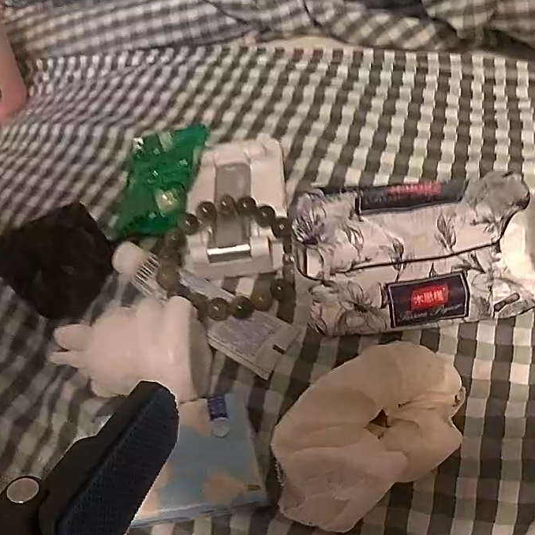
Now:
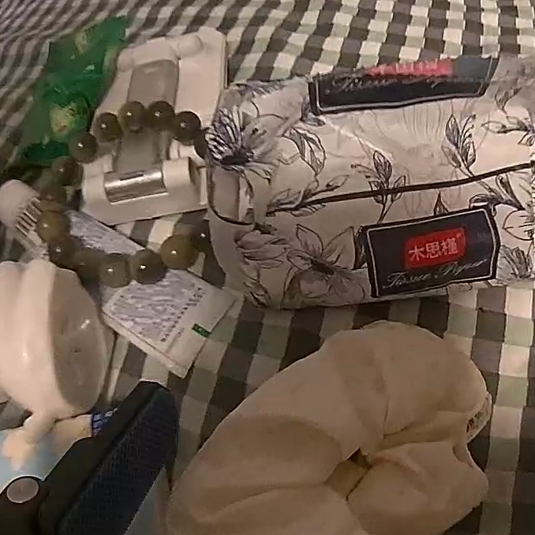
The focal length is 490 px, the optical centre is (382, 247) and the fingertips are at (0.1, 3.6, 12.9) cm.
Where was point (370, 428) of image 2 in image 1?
[391, 398]
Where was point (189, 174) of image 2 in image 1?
[268, 248]
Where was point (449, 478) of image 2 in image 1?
[438, 430]
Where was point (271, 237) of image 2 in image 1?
[330, 288]
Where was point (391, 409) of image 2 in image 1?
[403, 389]
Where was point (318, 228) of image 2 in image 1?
[360, 283]
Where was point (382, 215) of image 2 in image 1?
[398, 277]
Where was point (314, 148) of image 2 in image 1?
[357, 236]
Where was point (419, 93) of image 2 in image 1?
[420, 202]
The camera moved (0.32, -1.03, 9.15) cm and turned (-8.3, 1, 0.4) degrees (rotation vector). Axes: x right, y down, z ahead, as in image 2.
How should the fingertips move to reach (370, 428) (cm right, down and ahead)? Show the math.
Same point in image 1: (391, 398)
Lens distortion: small
With the camera's turn undone = (391, 398) rotated by (8.3, -1, -0.4) degrees = (383, 323)
Disparity in y = 323 − 428 = -105 px
Pixels from centre = 323 − 247 = 76 px
Depth = (focal length × move down − pixels from centre × move ahead) / disparity = (490 × (-1.03) − 76 × 9.15) / (-105) = (-504.7 − 695.4) / (-105) = -1200.1 / (-105) = 11.4 cm
Right of the camera ≈ -0.3 cm
Down from the camera ≈ 4.4 cm
From the fingertips = (right, down, depth) − fingertips = (-0.3, 4.4, 11.4) − (0.1, 3.6, 12.9) = (-0.4, 0.8, -1.5) cm
Between the fingers? yes
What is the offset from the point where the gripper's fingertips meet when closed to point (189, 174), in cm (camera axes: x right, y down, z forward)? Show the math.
Same point in image 1: (268, 248)
Lens distortion: too large to triangulate
Estimated depth ≈ 16.7 cm
Right of the camera ≈ -7.0 cm
Down from the camera ≈ -2.6 cm
From the fingertips = (right, down, depth) − fingertips = (-7.0, -2.6, 16.7) − (0.1, 3.6, 12.9) = (-7.1, -6.2, 3.8) cm
Between the fingers? no
